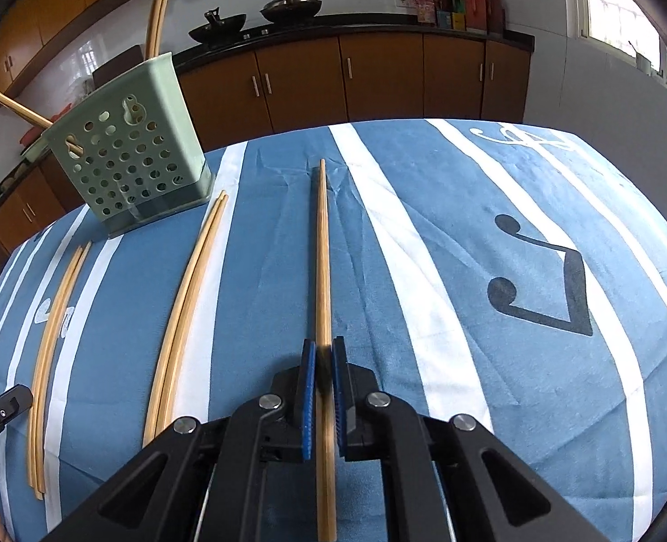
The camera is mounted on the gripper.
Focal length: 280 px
Depth-wise, of pixel column 234, row 269 and pixel column 265, row 204, the nearer is pixel column 234, row 269.
The distance between the camera and the green holder at column 132, row 165 comes out to 18.3 cm.
A straight line from pixel column 234, row 269 to pixel column 161, row 135 would be 13.3 cm long.
Comparing pixel column 279, row 75 with pixel column 449, row 267, the nearer to the camera is pixel column 449, row 267.
The 3D distance between the green holder at column 132, row 165 and pixel column 279, row 75 comes to 118.3 cm.
Pixel column 161, row 135 is at a depth of 17.4 cm.
As the crow flies, pixel column 449, row 267 to pixel column 265, row 204 is 15.0 cm.
Straight-line distance, pixel column 323, row 304 to pixel column 193, row 106: 139.1 cm.
